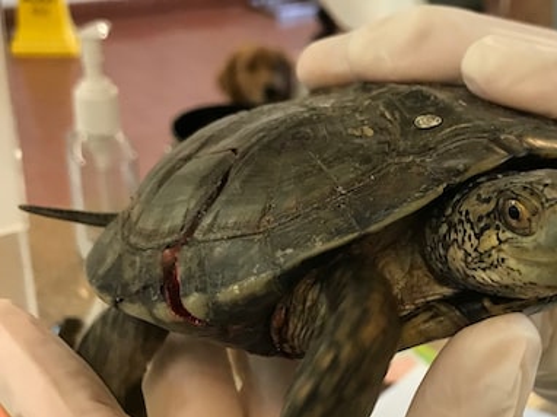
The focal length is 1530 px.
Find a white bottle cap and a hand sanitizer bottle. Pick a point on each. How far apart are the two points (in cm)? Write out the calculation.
White bottle cap: pixel (95, 85), depth ≈ 108.9 cm
Hand sanitizer bottle: pixel (96, 140), depth ≈ 111.4 cm
Offset across the image ≈ 3.8 cm
Depth offset = 111.4 - 108.9 = 2.5 cm
Distance = sqrt(offset across the image^2 + depth offset^2) = sqrt(3.8^2 + 2.5^2) = 4.5 cm
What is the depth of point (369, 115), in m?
0.780
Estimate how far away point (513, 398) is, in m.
0.764
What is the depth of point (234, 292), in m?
0.748
